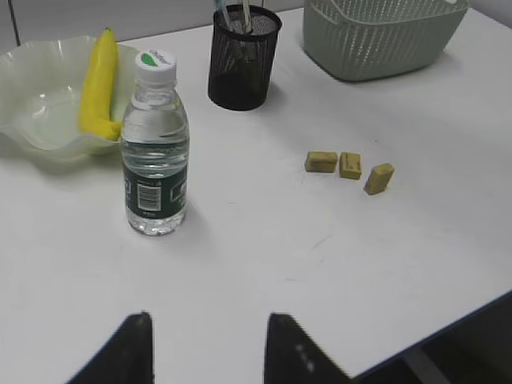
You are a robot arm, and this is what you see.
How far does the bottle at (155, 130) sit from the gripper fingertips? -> 28.5 cm
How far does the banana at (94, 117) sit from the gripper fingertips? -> 44.6 cm
